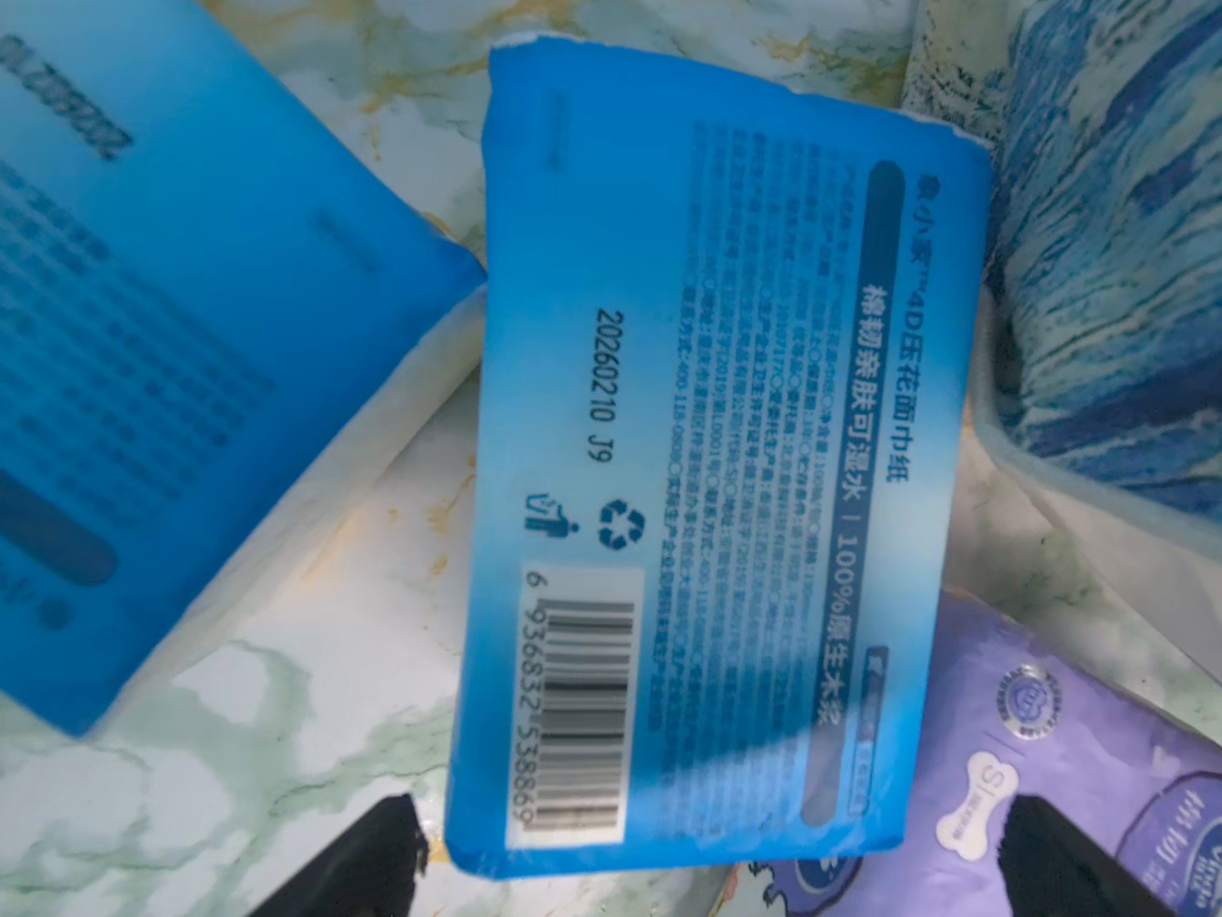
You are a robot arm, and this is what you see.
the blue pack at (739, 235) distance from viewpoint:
9.5 cm.
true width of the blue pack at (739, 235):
7.9 cm.
